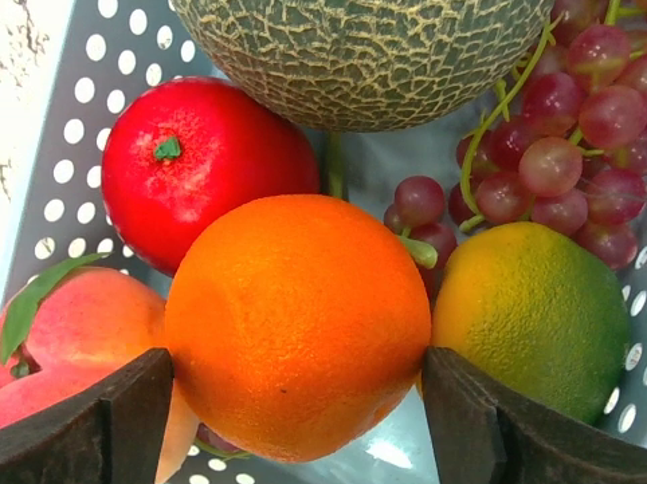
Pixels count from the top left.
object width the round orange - 72 mm
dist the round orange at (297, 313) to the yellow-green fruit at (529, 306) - 66 mm
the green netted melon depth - 128 mm
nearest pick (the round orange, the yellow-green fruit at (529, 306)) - the round orange
